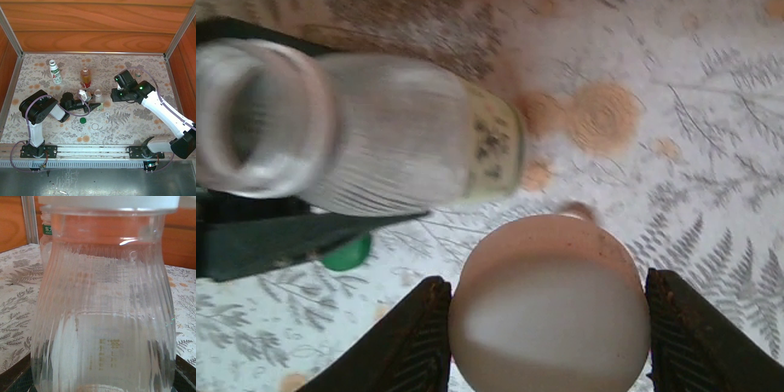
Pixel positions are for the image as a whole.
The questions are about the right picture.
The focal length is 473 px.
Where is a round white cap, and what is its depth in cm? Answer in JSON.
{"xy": [550, 309], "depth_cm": 8.8}
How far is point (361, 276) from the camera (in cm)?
32.5
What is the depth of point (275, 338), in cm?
34.0
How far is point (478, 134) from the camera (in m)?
0.193
